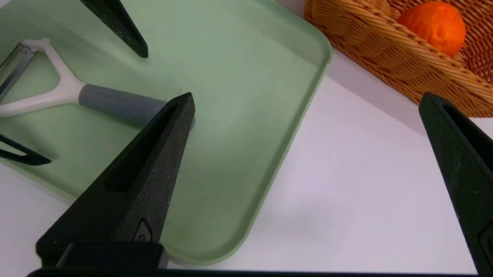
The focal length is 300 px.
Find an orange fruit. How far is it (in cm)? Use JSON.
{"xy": [433, 19], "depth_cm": 30.8}
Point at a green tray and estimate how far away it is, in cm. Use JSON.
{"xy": [238, 52], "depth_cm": 30.2}
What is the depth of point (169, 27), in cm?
28.8
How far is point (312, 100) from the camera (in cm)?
31.1
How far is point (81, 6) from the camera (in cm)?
26.6
